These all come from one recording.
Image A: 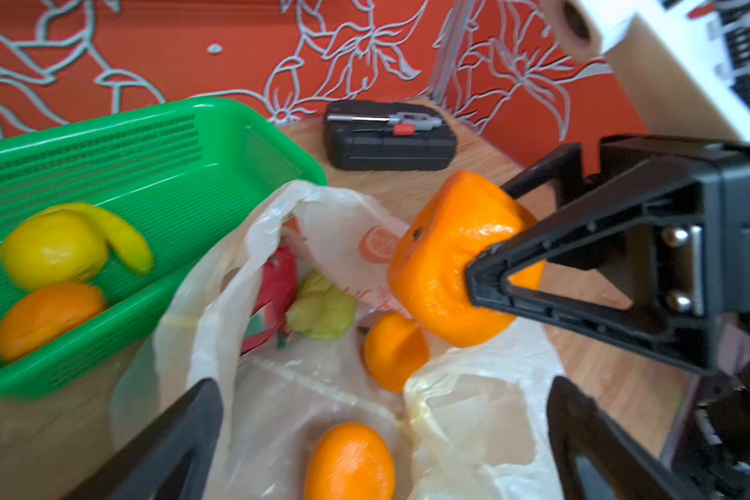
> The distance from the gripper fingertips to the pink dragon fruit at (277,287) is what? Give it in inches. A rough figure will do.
Approx. 11 inches.
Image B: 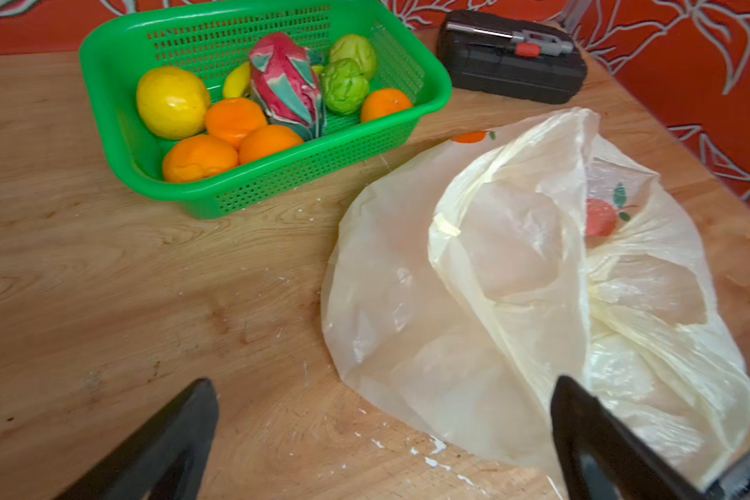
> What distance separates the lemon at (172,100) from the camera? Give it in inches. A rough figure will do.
Approx. 15 inches.
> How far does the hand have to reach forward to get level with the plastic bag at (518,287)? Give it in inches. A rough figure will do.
Approx. 5 inches.
